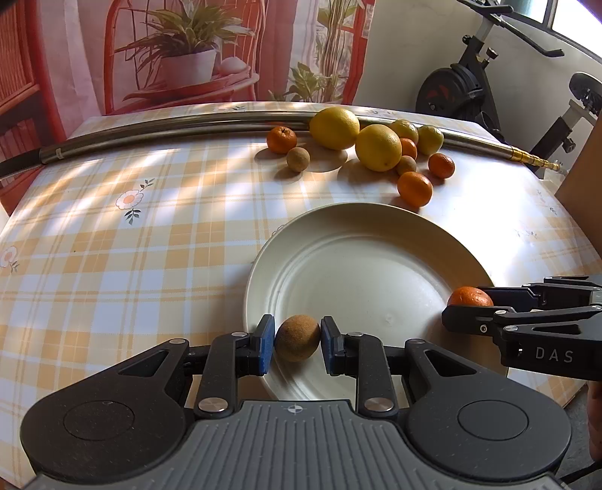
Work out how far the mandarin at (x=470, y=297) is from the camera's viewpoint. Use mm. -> 168 millimetres
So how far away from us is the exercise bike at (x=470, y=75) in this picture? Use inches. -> 33.7 inches
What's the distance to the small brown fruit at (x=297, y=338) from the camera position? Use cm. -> 13.6 centimetres
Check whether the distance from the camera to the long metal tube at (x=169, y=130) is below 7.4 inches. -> no
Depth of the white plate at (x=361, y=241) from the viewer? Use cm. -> 22.9 centimetres
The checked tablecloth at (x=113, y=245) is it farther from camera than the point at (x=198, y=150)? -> no
